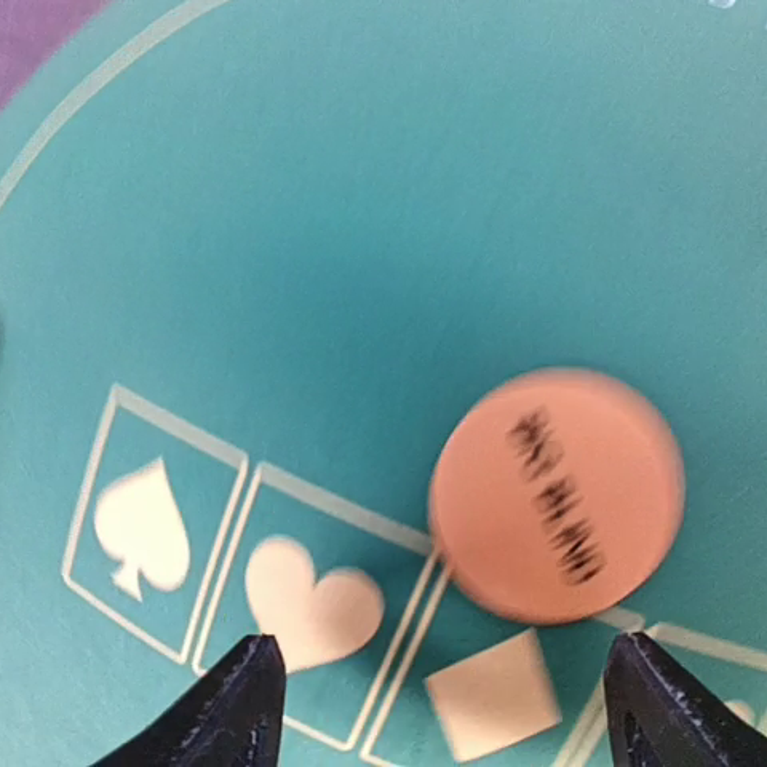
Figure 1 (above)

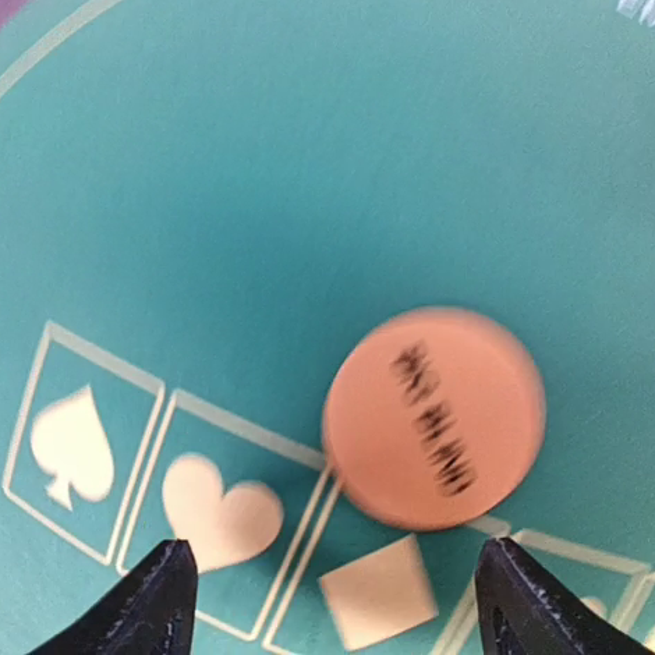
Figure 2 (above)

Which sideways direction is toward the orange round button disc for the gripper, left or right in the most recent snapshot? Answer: right
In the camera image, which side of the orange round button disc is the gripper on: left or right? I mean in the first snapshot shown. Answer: left
